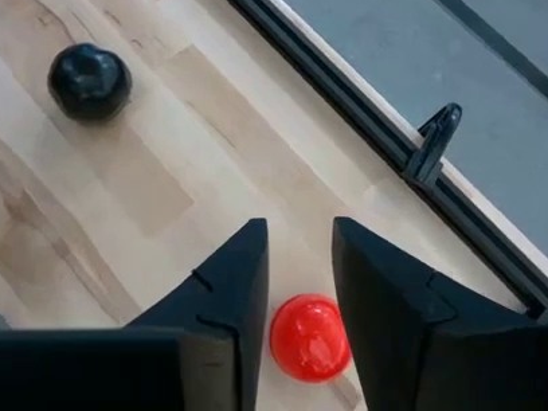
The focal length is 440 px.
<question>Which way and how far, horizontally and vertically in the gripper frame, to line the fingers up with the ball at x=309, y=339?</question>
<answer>You'd move 0.6 inches to the right and 5.5 inches down.</answer>
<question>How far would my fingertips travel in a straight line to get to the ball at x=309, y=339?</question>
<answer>I'd put it at 7.3 inches.</answer>
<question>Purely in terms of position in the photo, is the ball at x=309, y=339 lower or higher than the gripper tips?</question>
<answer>In the photo, the ball at x=309, y=339 appears lower than the gripper tips.</answer>
